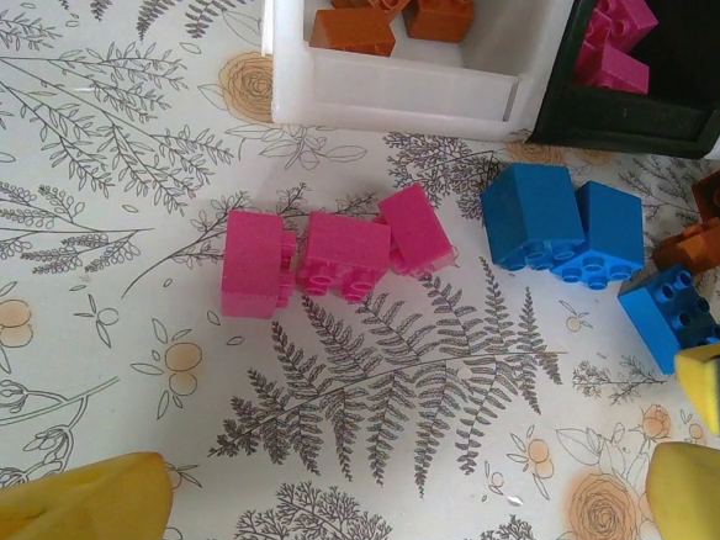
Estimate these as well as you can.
### To centre the black container at (703, 52) in view, should the wrist camera pan left or right?
Right

### With x increasing rightward in the image, would sorting the list [the blue lego at (670, 315), the pink lego at (259, 284)] by ascending x leave it unchanged?
No

### The arm sets a ruler down so it separates the pink lego at (259, 284) from the blue lego at (670, 315). Which side of the ruler is the pink lego at (259, 284) on in the image, right or left?
Left

